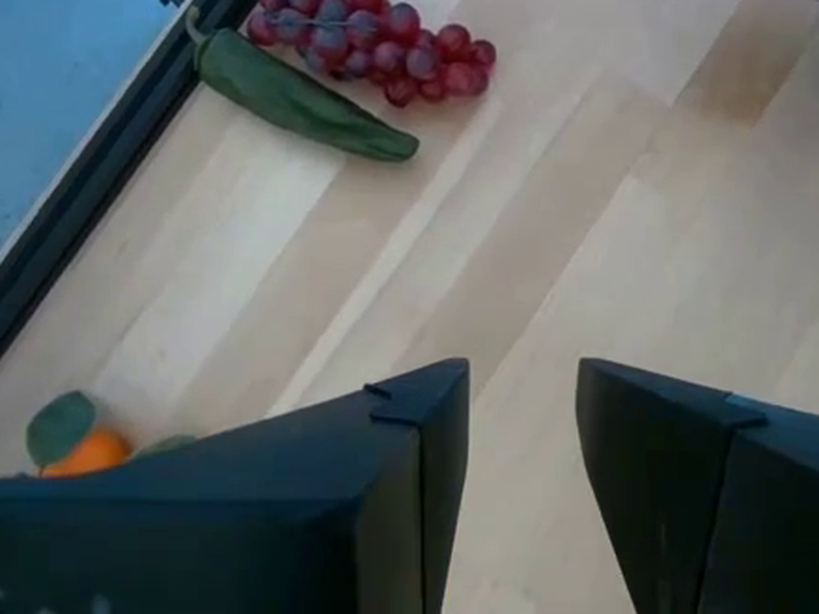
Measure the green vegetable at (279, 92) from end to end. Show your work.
True span ≈ 13.4 cm
Endpoints: (191, 40), (394, 161)
Apparent span = sqrt((394 - 191)^2 + (161 - 40)^2) = 236 px
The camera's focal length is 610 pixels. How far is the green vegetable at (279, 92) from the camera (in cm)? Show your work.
Depth = focal length * true span / apparent span = 610 * 13.4 / 236 = 34.6 cm
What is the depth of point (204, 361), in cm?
34.1
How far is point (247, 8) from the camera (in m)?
0.357
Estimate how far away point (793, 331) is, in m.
0.351
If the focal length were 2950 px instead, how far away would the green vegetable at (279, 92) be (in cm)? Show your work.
Depth = focal length * true span / apparent span = 2950 * 13.4 / 236 = 167.5 cm
